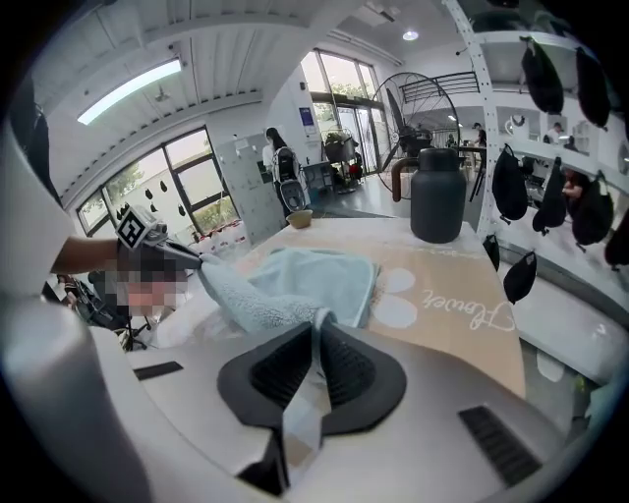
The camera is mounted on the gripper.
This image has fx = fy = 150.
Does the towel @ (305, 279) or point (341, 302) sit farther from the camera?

The towel @ (305, 279) is further.

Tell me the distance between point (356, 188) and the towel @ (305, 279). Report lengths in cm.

Roughly 358.7 cm.

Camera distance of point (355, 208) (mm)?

Maybe 2150 mm.

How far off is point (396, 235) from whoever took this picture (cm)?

Roughly 39.2 cm from the viewpoint.

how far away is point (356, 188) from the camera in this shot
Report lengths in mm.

The depth is 3384 mm.

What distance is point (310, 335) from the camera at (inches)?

Point (310, 335) sits about 4.0 in away.

